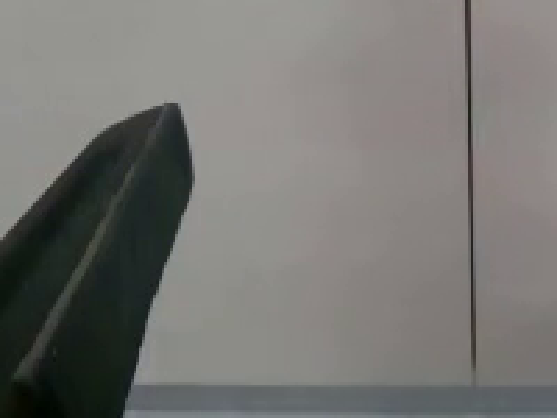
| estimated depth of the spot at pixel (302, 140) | 62.2 cm |
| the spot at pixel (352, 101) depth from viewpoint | 59.4 cm |
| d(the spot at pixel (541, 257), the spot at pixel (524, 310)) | 6.4 cm |
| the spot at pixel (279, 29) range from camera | 56.4 cm |
